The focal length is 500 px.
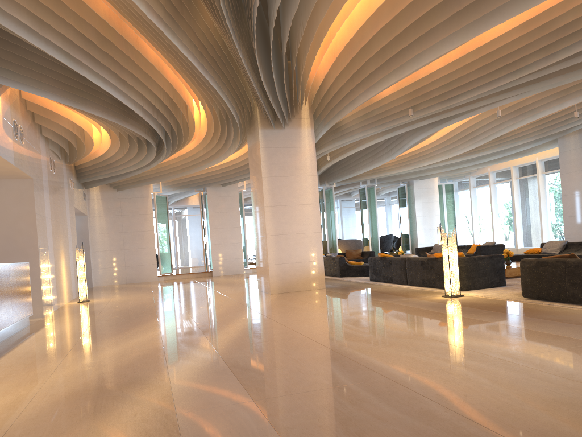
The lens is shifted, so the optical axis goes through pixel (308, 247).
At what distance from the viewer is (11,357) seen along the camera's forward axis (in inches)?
219

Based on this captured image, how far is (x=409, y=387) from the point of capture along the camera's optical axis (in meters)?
3.40

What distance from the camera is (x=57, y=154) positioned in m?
12.1

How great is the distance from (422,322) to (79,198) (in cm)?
1369

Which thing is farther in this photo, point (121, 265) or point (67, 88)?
point (121, 265)

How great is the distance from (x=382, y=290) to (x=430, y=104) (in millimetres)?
3817

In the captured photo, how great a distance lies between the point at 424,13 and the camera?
6.60 metres

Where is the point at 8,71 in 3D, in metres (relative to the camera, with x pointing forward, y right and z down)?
(6.93, -4.13, -2.41)

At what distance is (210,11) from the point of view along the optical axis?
5943 mm

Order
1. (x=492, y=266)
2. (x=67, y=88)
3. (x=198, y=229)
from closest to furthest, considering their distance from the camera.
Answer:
1. (x=67, y=88)
2. (x=492, y=266)
3. (x=198, y=229)

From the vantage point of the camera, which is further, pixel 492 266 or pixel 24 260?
pixel 24 260

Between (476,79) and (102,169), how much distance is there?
11.2 meters

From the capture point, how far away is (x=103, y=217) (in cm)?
1892

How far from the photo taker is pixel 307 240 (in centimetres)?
1101

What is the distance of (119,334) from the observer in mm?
6647

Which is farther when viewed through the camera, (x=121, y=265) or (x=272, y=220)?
(x=121, y=265)

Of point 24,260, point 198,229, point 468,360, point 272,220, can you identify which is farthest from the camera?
point 198,229

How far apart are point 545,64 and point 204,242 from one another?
600 inches

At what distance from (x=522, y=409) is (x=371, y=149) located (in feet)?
45.6

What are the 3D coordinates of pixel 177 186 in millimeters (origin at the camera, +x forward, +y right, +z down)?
(20529, -5353, -2470)

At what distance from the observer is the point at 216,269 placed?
783 inches

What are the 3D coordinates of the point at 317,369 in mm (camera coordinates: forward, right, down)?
(4090, 73, 984)

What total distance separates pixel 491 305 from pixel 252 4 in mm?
4796
